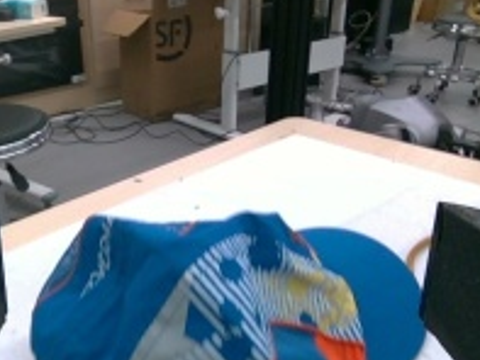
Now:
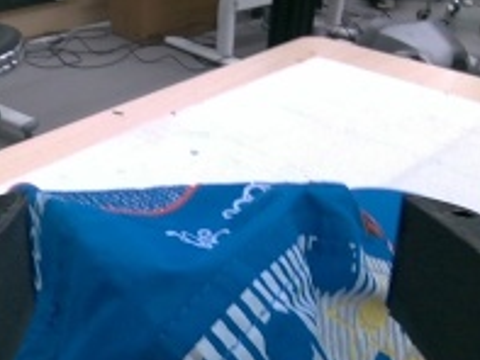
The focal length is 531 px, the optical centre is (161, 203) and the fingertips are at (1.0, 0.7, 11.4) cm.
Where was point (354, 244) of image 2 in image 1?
[278, 241]
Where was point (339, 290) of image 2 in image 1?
[272, 268]
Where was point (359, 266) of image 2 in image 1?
[282, 254]
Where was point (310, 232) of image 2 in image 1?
[252, 233]
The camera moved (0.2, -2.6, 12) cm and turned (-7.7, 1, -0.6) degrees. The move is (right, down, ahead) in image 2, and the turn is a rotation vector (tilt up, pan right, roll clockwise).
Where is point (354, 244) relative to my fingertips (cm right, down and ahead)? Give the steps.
Match in image 1: (278, 241)
Lens distortion: small
Corrected for the turn = (278, 241) rotated by (7.7, -1, 0.6) degrees = (268, 171)
Parallax in x = 268 - 354 = -86 px
Pixels from centre = 268 - 161 = 107 px
Depth = (focal length · move right - pixels from centre · move ahead) / parallax = (531 · 0.2 - 107 · 12) / (-86) = (106.2 - 1284) / (-86) = -1177.8 / (-86) = 13.7 cm
Right of the camera = (x - centre x) · depth / focal length = (354 - 161) · 13.7 / 531 = 5.0 cm
Down from the camera = (y - centre y) · depth / focal length = (244 - 203) · 13.7 / 531 = 1.1 cm
From the fingertips = (right, down, depth) - fingertips = (5.0, 1.1, 13.7) - (1.0, 0.7, 11.4) = (4.0, 0.4, 2.3) cm
If I closed now, would that point be between the fingertips? no
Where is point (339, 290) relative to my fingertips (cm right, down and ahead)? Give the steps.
Match in image 1: (272, 268)
Lens distortion: small
Corrected for the turn = (272, 268) rotated by (7.7, -1, 0.6) degrees = (261, 197)
Parallax in y = 197 - 290 = -93 px
Pixels from centre = 197 - 203 = -6 px
Depth = (focal length · move down - pixels from centre · move ahead) / parallax = (531 · (-2.6) - (-6) · 12) / (-93) = (-1380.6 - (-72)) / (-93) = -1308.6 / (-93) = 14.1 cm
Right of the camera = (x - centre x) · depth / focal length = (339 - 161) · 14.1 / 531 = 4.7 cm
Down from the camera = (y - centre y) · depth / focal length = (290 - 203) · 14.1 / 531 = 2.3 cm
From the fingertips = (right, down, depth) - fingertips = (4.7, 2.3, 14.1) - (1.0, 0.7, 11.4) = (3.7, 1.6, 2.7) cm
If I closed now, would that point be between the fingertips? no
